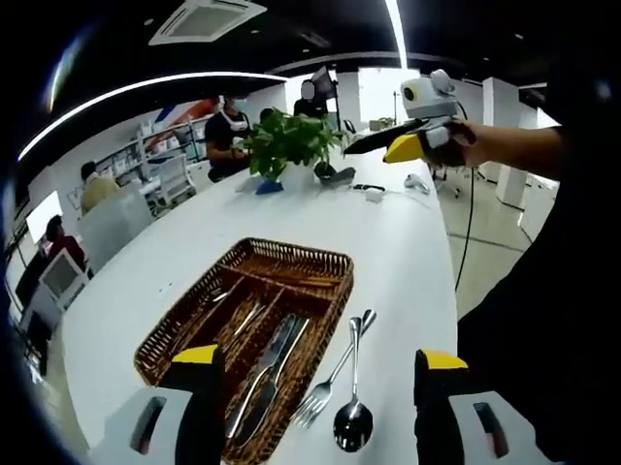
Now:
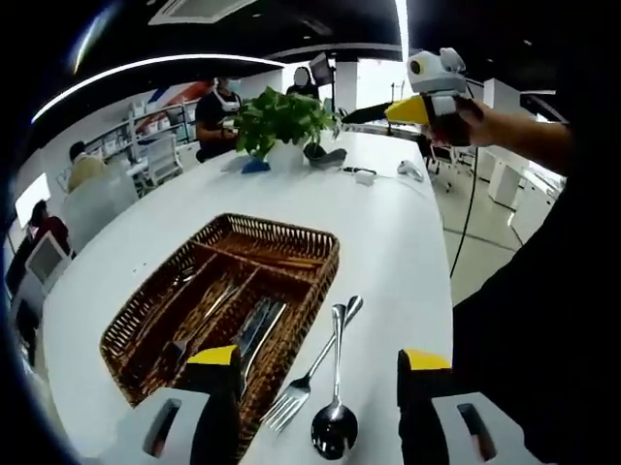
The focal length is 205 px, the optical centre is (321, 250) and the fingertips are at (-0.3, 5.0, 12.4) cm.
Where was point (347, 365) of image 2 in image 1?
[364, 370]
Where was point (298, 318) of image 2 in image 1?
[321, 330]
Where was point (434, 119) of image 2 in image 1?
[430, 150]
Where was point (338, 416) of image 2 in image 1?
[356, 414]
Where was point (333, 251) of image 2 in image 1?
[348, 270]
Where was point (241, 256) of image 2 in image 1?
[266, 278]
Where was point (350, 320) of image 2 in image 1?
[365, 331]
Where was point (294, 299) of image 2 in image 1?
[316, 315]
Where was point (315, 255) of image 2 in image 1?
[332, 274]
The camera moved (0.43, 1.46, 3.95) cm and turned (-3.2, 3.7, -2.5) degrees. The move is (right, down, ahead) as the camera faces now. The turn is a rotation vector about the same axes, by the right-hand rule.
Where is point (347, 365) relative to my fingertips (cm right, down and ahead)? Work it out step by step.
In image 1: (364, 370)
Lens distortion: too large to triangulate
Depth by eye ~ 20.8 cm
Right of the camera ~ 3.0 cm
Down from the camera ~ 13.2 cm
From the fingertips = (right, down, depth) - fingertips = (3.0, 13.2, 20.8) - (-0.3, 5.0, 12.4) = (3.3, 8.2, 8.4) cm
Between the fingers? no
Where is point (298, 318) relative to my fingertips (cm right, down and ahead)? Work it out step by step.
In image 1: (321, 330)
Lens distortion: small
With the camera's turn undone = (321, 330) rotated by (3.2, -3.7, 2.5) degrees = (305, 317)
Shift in x = 305 - 298 = 7 px, too small to triangulate
Depth by eye ~ 20.4 cm
Right of the camera ~ -2.4 cm
Down from the camera ~ 7.0 cm
From the fingertips = (right, down, depth) - fingertips = (-2.4, 7.0, 20.4) - (-0.3, 5.0, 12.4) = (-2.1, 2.0, 8.0) cm
Between the fingers? no
